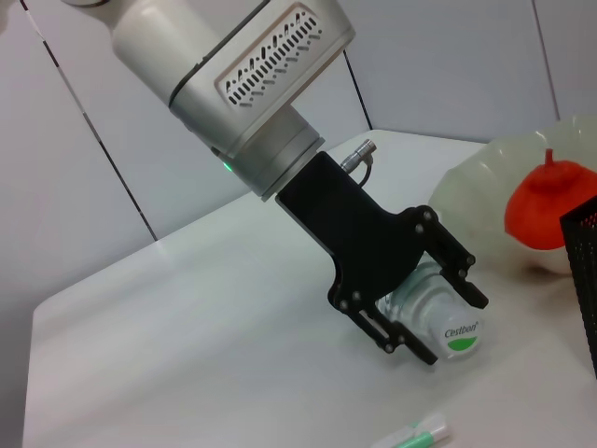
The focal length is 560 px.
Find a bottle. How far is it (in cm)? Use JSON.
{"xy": [425, 303], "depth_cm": 37.6}
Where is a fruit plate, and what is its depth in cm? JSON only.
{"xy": [471, 196], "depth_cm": 51.2}
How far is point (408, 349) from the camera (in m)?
0.42
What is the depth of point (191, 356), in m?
0.53
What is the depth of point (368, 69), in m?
0.88
